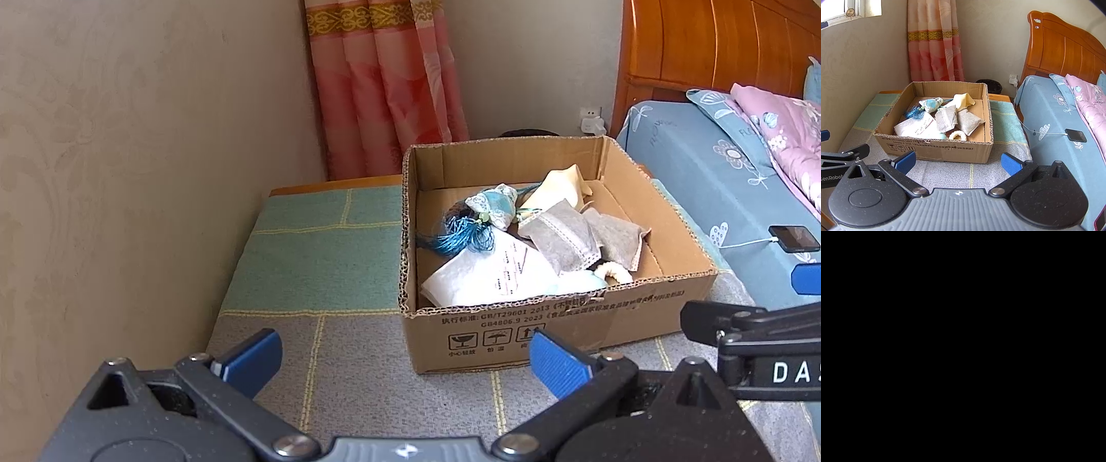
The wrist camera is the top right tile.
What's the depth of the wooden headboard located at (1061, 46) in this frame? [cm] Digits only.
77.0

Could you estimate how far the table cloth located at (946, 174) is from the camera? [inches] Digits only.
10.8

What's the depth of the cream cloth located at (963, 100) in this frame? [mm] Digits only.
387

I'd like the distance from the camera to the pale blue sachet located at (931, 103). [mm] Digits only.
382

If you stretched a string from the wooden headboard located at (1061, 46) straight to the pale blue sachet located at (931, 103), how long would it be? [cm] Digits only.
124.0

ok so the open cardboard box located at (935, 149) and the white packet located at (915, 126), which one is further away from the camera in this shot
white packet

